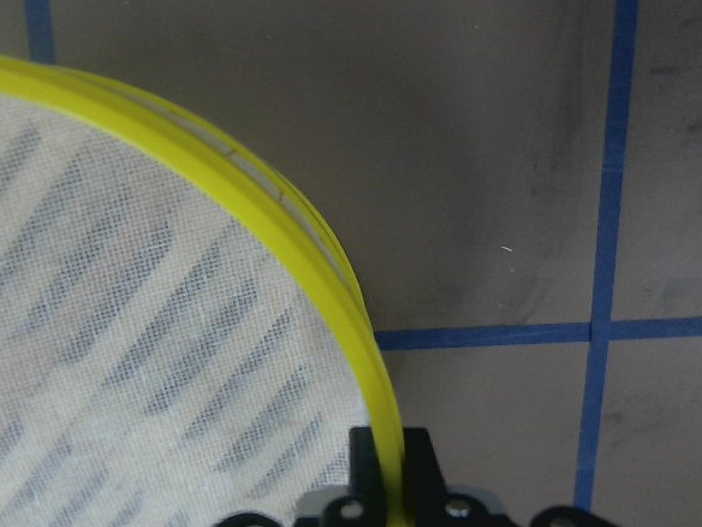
**Question:** camera-to-point at column 701, row 493 minus camera-to-point at column 321, row 212 (cm)? Digits only.
**Answer:** 5.1

**Question:** Camera-to-point at column 149, row 483 range (cm)? Digits only.
**Answer:** 17.1

**Question:** How far does the point at column 321, row 212 sit from the point at column 230, row 226 (cm)? Digits only.
**Answer:** 9.9

**Question:** The point at column 43, row 167 — depth (cm)? Digits only.
**Answer:** 14.1

